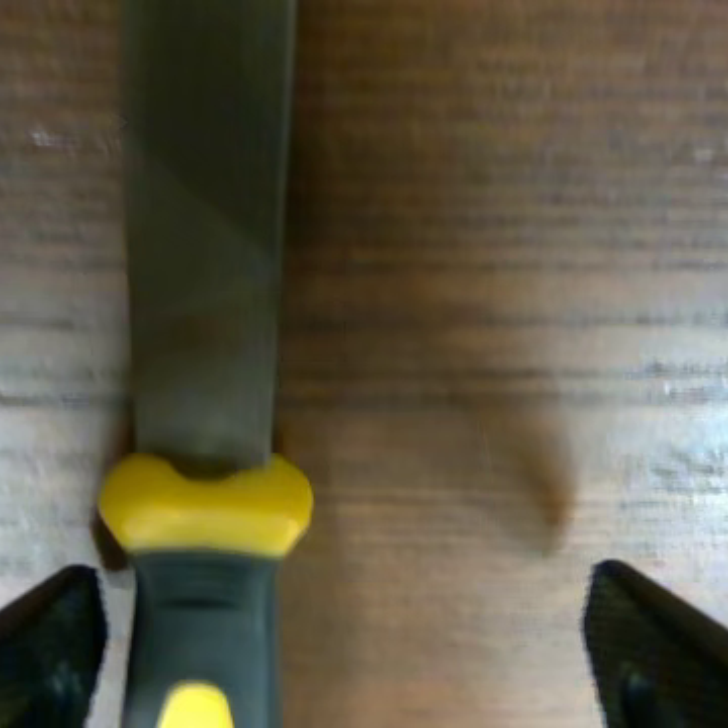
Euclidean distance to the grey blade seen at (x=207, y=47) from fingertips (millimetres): 73
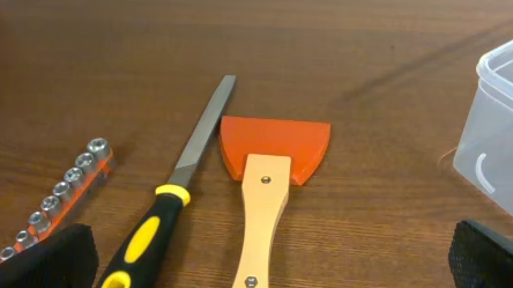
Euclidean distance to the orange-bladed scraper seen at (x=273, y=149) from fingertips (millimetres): 214
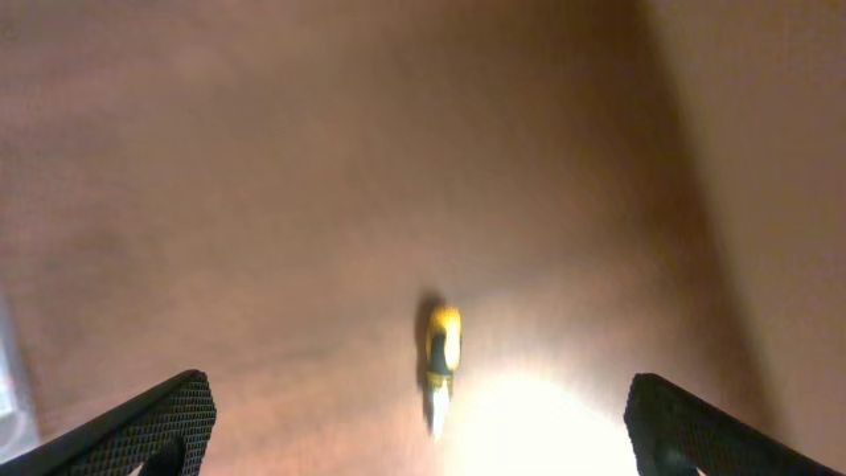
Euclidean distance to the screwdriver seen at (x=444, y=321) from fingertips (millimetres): 284
